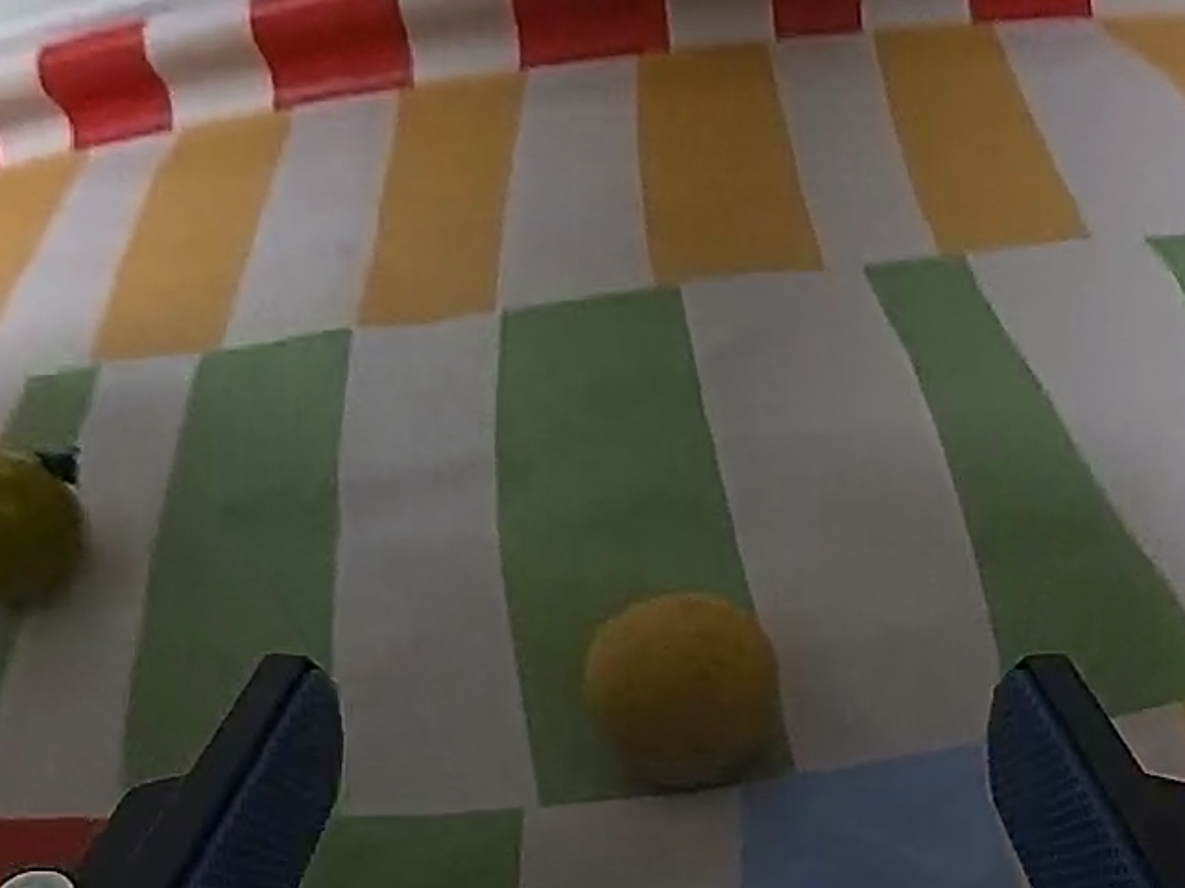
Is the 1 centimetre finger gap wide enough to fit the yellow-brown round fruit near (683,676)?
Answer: Nope
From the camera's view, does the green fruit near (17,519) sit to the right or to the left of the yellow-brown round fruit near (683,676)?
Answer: Left
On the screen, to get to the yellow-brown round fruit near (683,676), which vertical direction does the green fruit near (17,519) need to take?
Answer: Down
